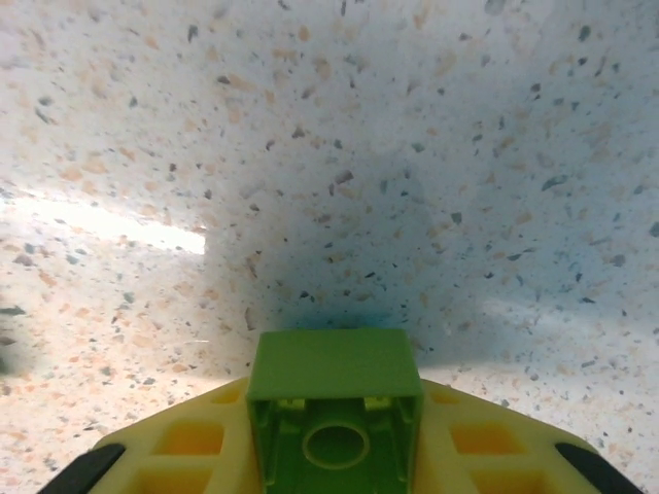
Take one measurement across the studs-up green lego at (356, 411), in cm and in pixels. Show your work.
Real size ~ 3.0 cm
Endpoints: (250, 411), (420, 411)
Apparent size = 420 - 250 = 170 px
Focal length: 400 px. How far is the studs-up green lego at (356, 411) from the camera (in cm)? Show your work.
Distance = focal length * real size / apparent size = 400 * 3.0 / 170 = 7.1 cm
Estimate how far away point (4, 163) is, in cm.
7.8
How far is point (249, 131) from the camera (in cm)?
7.8
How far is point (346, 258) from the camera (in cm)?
9.0
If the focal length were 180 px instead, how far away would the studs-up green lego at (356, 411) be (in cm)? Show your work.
Distance = focal length * real size / apparent size = 180 * 3.0 / 170 = 3.2 cm
